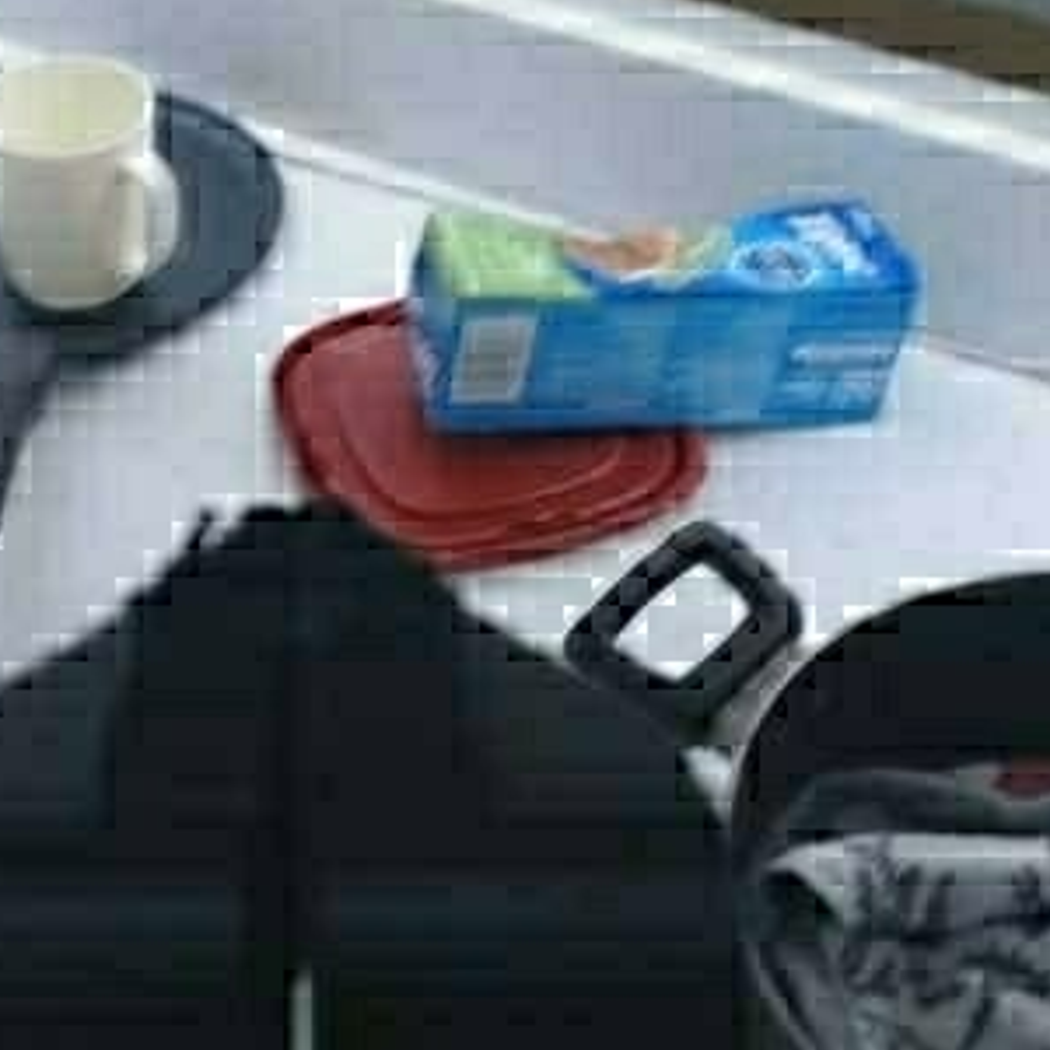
> Range to the blue box? A rough figure will do. Don't use digits.
eighty-two centimetres
> Looking at the blue box, how wide is it? A rough figure will do. Don't use digits.
seven centimetres
> longest dimension the blue box
A rough figure will do. Don't use digits.
eighteen centimetres
> Please compute the straight-line distance between the blue box at 761,320 and the red lid at 474,502. A rough figure will do. Don't use digits.
twelve centimetres
